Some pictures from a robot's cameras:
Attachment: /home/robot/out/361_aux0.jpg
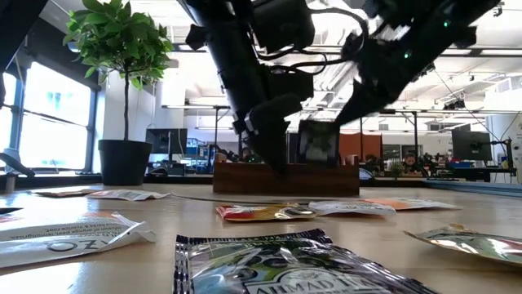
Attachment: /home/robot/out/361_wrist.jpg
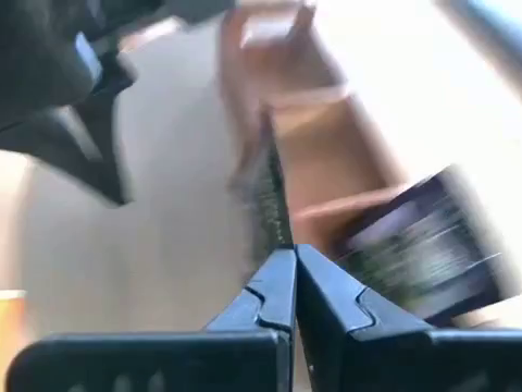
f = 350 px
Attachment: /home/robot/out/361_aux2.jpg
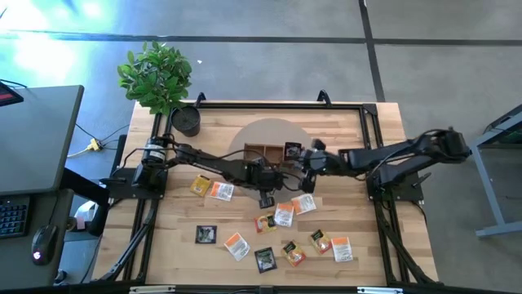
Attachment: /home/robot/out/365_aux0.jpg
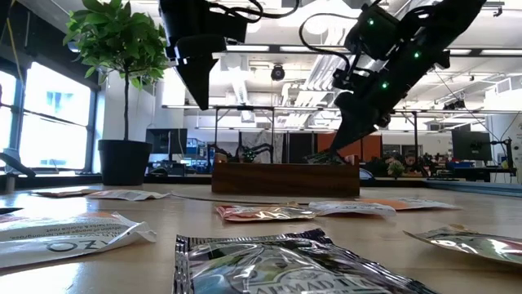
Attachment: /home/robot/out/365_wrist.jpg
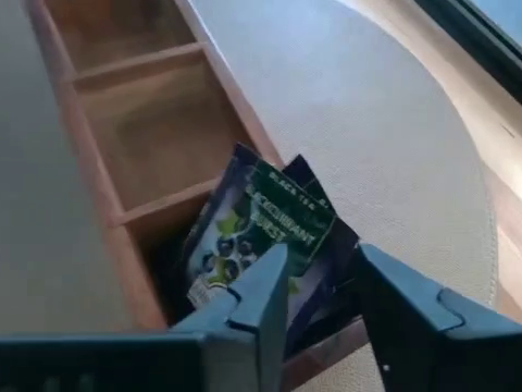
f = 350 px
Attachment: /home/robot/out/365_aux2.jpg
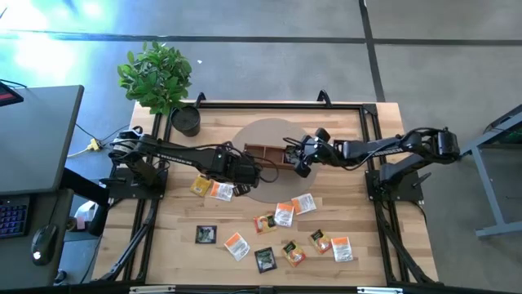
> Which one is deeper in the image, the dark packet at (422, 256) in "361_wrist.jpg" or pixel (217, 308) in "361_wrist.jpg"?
Pixel (217, 308) in "361_wrist.jpg".
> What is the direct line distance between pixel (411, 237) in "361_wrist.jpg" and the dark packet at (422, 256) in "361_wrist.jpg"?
About 1.0 cm.
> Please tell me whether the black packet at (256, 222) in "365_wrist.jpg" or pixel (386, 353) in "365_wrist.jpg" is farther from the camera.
The black packet at (256, 222) in "365_wrist.jpg".
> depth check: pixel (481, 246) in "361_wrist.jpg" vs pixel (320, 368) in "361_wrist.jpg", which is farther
Pixel (481, 246) in "361_wrist.jpg".
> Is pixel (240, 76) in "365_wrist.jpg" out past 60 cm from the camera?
No.
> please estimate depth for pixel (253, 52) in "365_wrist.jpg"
About 25.2 cm.
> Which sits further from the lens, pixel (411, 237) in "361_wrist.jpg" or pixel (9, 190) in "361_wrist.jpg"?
Pixel (9, 190) in "361_wrist.jpg".
